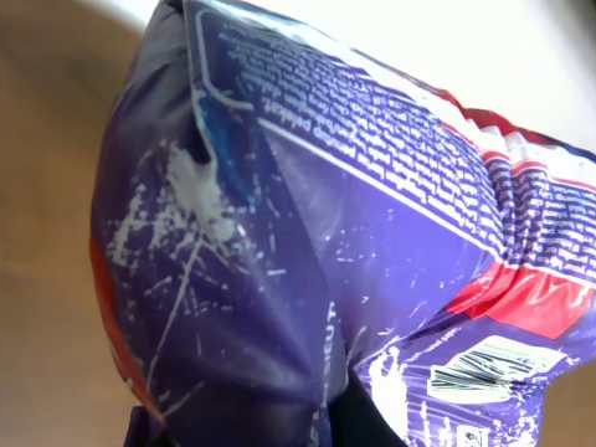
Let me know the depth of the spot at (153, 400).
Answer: 2.4 inches
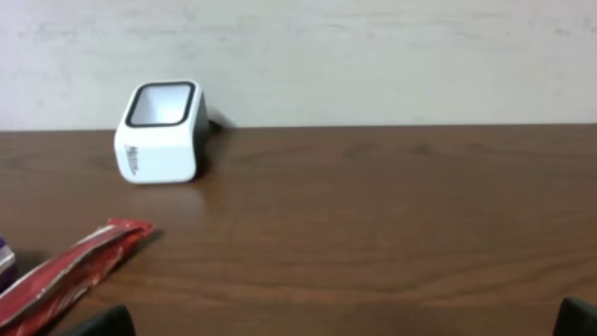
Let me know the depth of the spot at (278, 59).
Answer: 22.7 inches
